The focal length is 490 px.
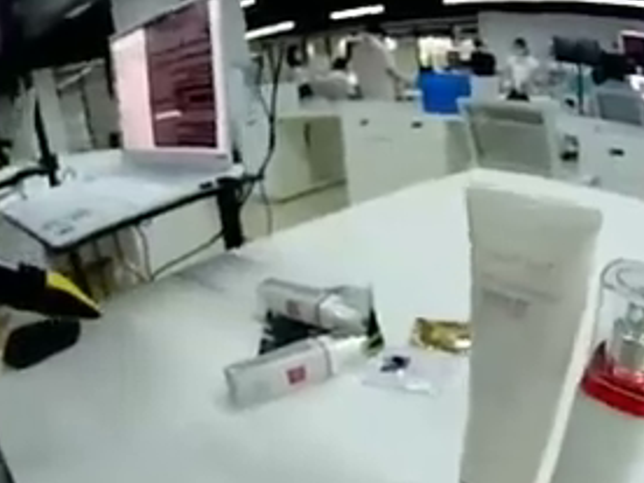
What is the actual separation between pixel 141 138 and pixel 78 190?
0.479 feet

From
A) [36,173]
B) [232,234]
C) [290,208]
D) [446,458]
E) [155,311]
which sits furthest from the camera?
[290,208]

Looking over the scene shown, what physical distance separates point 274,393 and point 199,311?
8.13 inches

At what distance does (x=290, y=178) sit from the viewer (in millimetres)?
4134

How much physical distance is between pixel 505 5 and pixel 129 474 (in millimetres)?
6750

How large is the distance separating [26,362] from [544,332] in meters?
0.51

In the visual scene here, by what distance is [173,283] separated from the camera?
644 mm

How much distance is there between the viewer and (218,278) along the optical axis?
642 millimetres

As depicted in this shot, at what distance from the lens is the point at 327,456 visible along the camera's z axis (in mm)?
313

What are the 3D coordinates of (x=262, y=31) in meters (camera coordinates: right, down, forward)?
(-0.663, -2.675, 5.805)

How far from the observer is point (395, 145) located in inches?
116.69

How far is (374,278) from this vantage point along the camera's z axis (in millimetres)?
600

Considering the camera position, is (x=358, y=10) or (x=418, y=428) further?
(x=358, y=10)

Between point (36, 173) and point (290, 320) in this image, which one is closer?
point (290, 320)

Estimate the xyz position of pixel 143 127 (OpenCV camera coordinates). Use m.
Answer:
(-0.286, -0.200, 0.771)

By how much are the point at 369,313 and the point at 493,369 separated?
29.4cm

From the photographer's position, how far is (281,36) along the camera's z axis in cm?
585.9

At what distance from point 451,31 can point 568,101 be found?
1638 mm

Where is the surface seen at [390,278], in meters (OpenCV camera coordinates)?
(0.083, 0.044, 0.595)

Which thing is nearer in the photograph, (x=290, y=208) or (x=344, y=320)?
(x=344, y=320)

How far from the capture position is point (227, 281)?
632 millimetres

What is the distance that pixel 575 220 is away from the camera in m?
0.17

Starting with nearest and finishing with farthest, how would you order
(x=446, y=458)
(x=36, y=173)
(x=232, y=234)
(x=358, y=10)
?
(x=446, y=458), (x=232, y=234), (x=36, y=173), (x=358, y=10)
